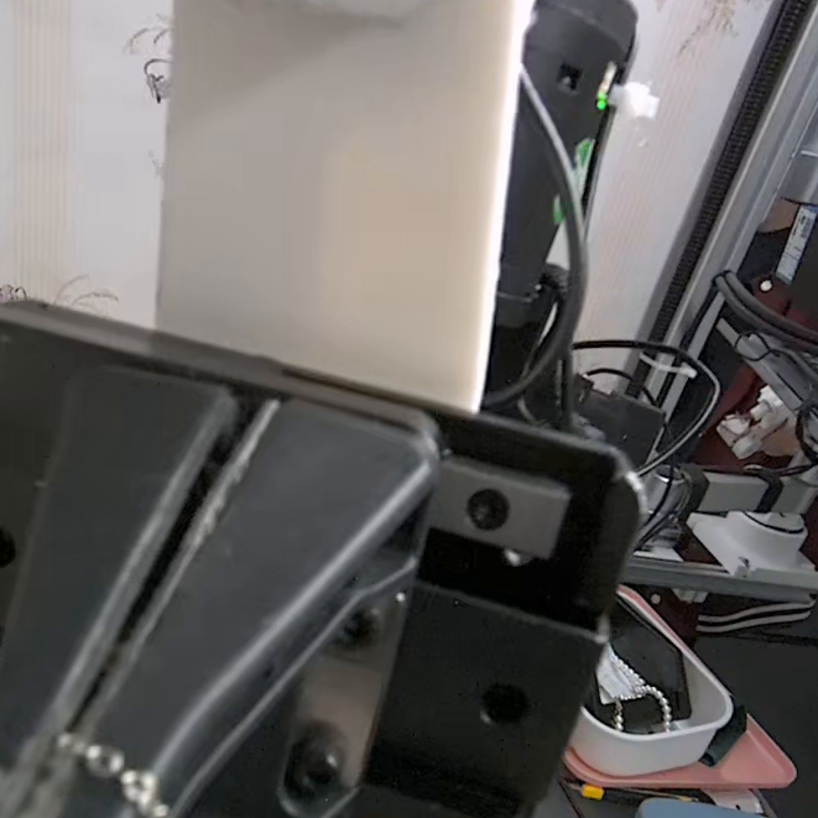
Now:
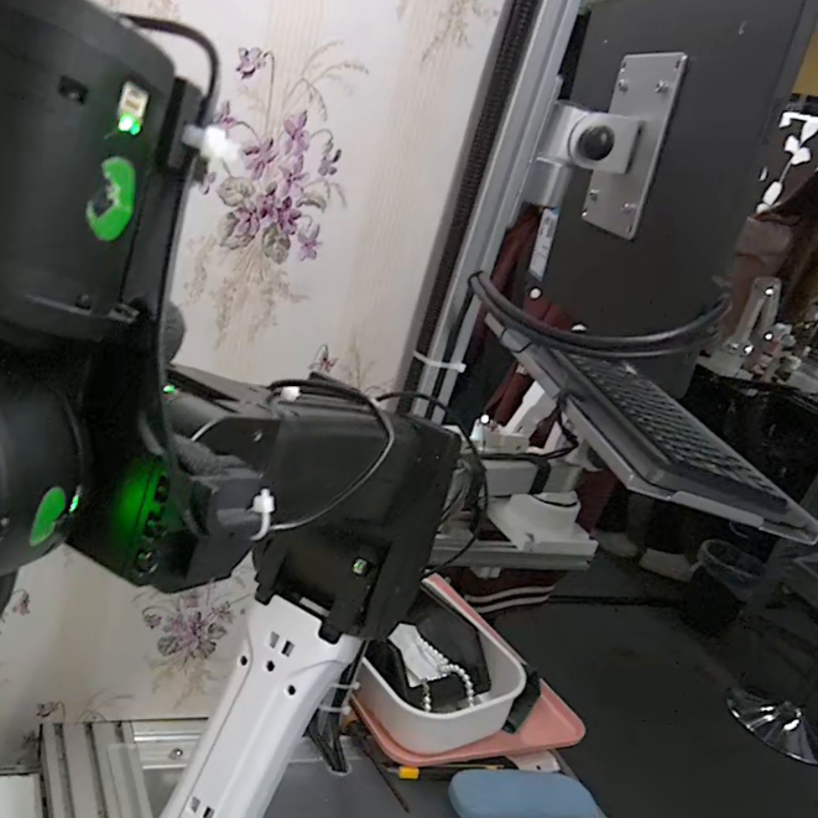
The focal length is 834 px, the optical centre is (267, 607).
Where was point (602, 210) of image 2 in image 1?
out of view
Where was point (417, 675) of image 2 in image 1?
[609, 692]
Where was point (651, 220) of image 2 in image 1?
out of view
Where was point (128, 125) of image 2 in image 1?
moved
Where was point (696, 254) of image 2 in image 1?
out of view
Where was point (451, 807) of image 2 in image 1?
out of view
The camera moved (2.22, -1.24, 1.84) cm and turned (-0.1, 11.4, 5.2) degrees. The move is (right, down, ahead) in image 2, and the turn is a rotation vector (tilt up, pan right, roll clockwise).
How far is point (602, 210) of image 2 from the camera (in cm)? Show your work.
Same point in image 1: out of view, so can't triangulate
Depth by eye ≈ 68.2 cm
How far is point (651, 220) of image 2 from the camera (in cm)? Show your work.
Same point in image 1: out of view, so can't triangulate
Depth by eye ≈ 60.9 cm
